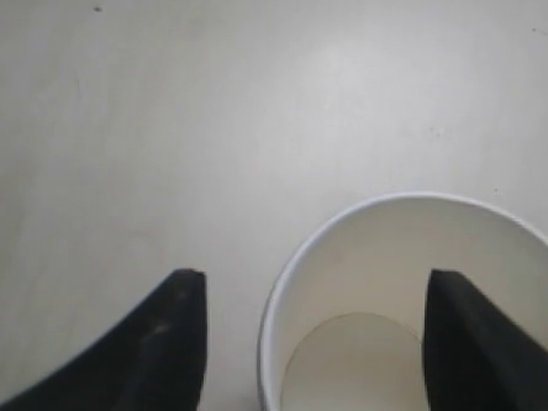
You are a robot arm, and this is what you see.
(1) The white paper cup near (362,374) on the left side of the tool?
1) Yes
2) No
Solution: 2
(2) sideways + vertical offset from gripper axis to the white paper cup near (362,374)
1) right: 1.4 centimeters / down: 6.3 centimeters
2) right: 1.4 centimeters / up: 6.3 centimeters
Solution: 1
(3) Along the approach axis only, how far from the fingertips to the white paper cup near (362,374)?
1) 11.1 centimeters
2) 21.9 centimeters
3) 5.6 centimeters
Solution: 3
